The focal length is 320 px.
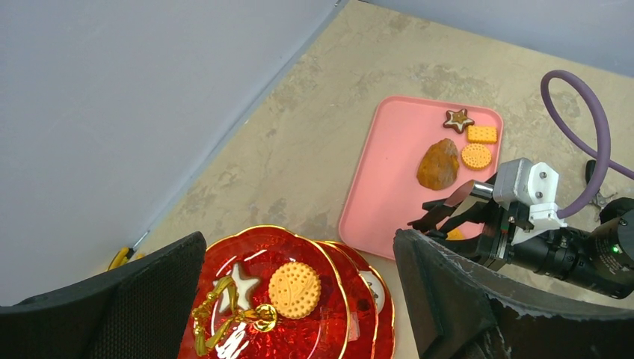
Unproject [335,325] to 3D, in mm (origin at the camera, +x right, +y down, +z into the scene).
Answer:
(11, 119, 266)

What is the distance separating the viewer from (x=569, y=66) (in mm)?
583

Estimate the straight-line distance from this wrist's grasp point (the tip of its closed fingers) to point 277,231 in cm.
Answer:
15.7

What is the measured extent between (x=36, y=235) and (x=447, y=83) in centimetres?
74.2

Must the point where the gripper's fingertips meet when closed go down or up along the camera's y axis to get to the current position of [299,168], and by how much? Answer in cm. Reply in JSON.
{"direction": "up", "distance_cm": 5.1}

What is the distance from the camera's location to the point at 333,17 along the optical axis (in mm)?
762

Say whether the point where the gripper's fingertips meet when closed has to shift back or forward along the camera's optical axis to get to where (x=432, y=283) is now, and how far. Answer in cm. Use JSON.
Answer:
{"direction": "back", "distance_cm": 3.6}

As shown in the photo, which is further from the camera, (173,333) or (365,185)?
(365,185)

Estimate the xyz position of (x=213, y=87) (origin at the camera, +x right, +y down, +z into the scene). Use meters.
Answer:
(-0.210, -0.184, 0.621)

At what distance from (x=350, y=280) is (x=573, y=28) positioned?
619 mm

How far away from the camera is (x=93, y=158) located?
0.500m

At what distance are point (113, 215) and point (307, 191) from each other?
13.76 inches

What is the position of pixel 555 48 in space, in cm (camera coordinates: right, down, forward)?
(45.6, -26.2, 61.9)

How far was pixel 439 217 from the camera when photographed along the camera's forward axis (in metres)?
0.403

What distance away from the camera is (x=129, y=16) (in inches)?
17.89

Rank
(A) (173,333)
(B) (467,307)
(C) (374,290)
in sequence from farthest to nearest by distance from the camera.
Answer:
1. (C) (374,290)
2. (A) (173,333)
3. (B) (467,307)

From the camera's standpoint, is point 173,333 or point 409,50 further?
point 409,50

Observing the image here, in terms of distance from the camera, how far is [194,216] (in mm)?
609

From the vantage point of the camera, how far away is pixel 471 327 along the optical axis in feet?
0.275

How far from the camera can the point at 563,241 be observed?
31.3 centimetres

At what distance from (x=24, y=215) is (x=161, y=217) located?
0.665ft

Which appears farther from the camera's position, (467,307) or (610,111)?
(610,111)

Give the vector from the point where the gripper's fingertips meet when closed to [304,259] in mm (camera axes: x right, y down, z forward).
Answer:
(-8, 46, 147)

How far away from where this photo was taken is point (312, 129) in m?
0.637

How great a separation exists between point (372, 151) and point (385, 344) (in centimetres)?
31.7

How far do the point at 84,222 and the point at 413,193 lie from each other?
554mm

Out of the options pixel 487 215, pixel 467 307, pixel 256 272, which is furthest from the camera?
pixel 487 215
